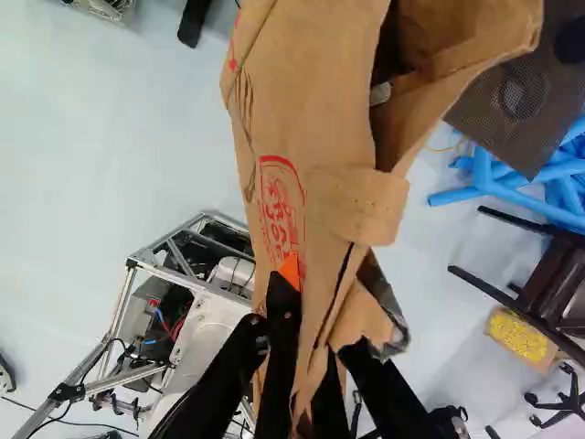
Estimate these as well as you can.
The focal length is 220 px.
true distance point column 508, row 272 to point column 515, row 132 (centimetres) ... 123.0
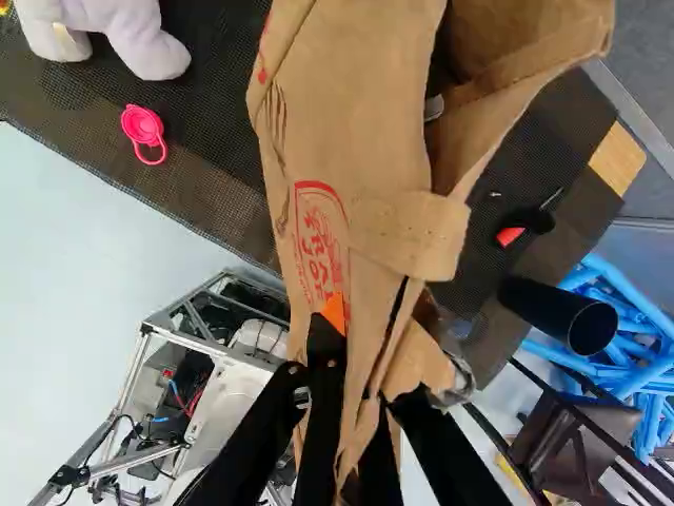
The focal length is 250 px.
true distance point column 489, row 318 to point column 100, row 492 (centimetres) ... 104.5
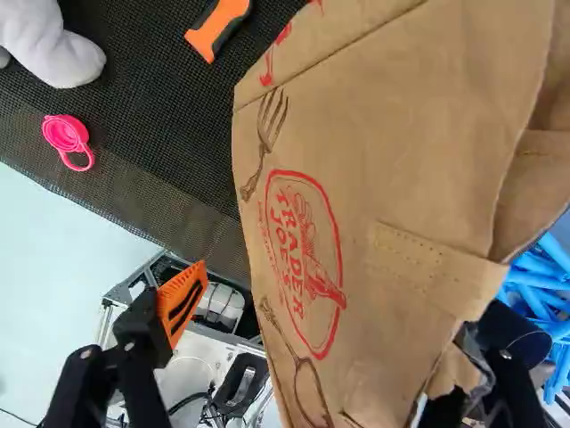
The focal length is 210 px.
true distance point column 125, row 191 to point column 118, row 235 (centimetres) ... 91.5
